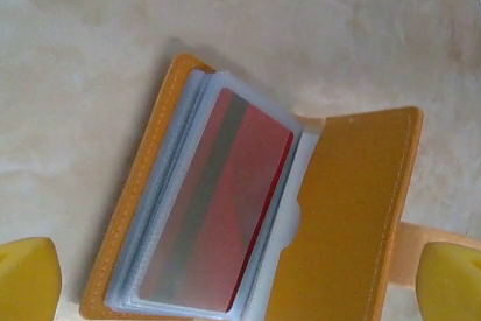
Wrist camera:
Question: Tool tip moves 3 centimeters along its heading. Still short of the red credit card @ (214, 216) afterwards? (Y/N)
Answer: Y

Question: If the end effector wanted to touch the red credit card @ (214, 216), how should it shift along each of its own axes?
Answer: left 0.9 centimeters, then down 5.3 centimeters, then forward 7.6 centimeters

